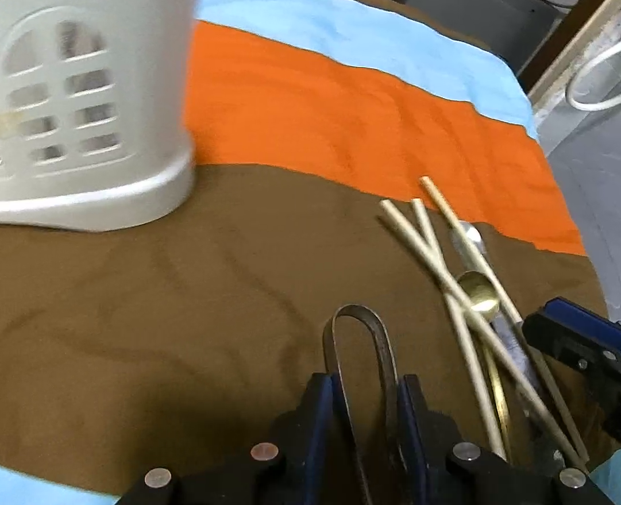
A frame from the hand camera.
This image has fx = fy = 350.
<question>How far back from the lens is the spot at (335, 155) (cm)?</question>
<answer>19.8 centimetres</answer>
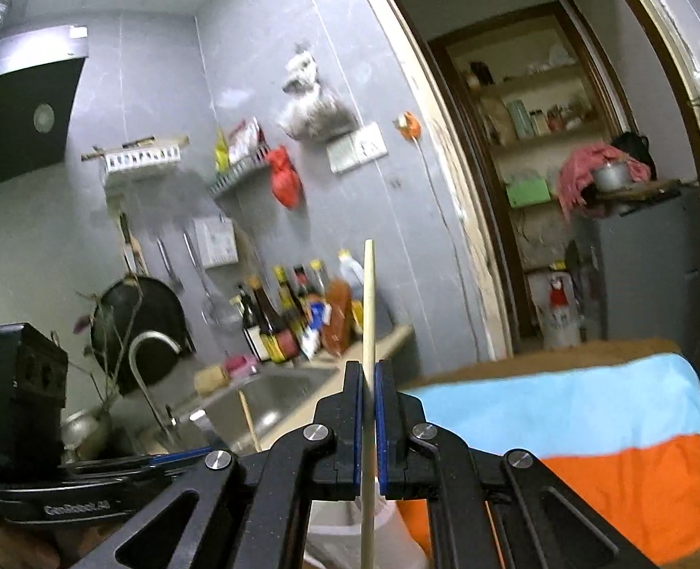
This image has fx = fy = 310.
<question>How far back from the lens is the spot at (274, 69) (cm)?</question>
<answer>82.5 centimetres</answer>
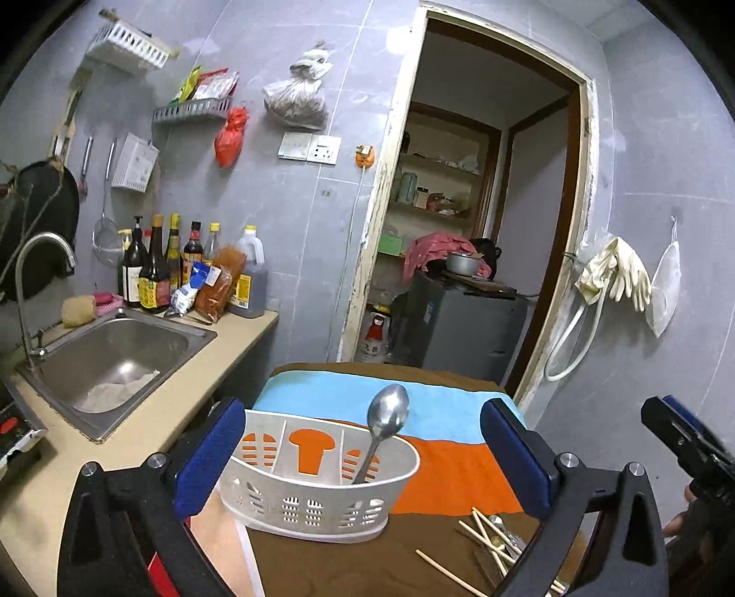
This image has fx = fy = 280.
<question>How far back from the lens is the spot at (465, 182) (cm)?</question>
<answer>193.5 centimetres</answer>
